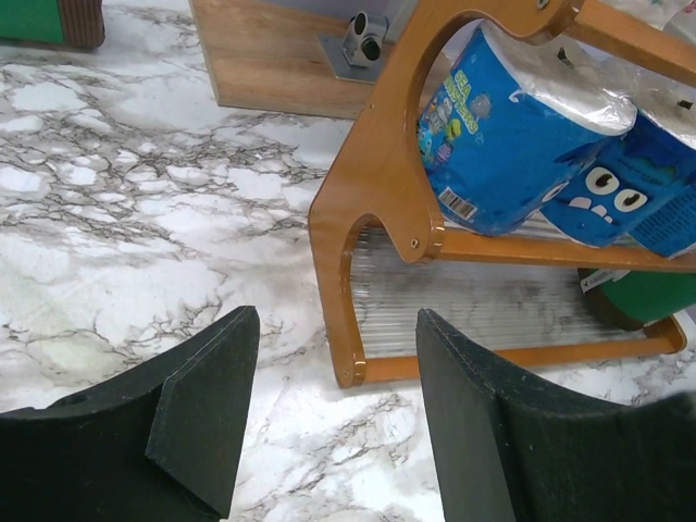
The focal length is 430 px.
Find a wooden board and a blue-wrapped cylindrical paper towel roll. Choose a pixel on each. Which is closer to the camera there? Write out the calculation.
Wooden board: at (266, 62), depth ≈ 54.5 cm
Blue-wrapped cylindrical paper towel roll: at (518, 109), depth ≈ 22.5 cm
Compare the depths: 22.5 < 54.5
Answer: blue-wrapped cylindrical paper towel roll
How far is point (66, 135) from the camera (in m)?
0.387
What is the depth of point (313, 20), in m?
0.647
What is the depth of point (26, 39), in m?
0.412
